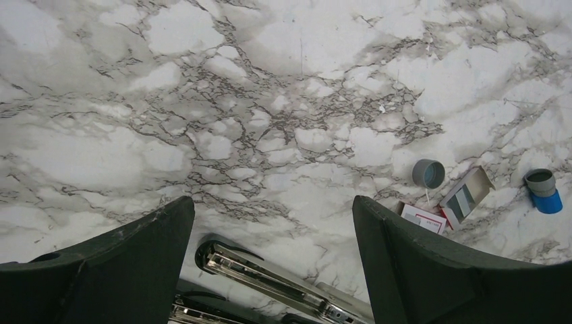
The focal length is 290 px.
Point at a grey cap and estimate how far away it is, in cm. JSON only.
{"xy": [539, 178], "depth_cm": 38.1}
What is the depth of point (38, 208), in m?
0.218
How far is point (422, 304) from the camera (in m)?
0.077
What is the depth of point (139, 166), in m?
0.237
